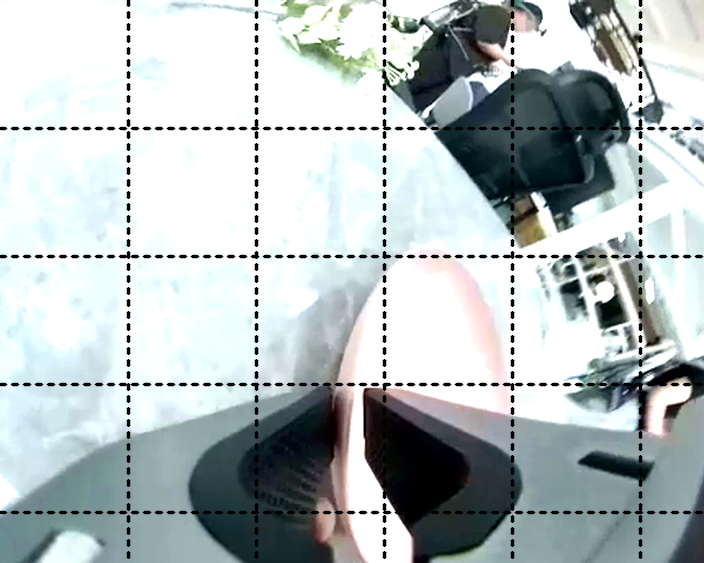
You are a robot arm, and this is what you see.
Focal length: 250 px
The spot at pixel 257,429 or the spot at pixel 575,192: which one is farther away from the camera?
the spot at pixel 575,192
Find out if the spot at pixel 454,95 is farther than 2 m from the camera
no
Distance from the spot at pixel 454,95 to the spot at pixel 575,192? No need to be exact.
0.92 m
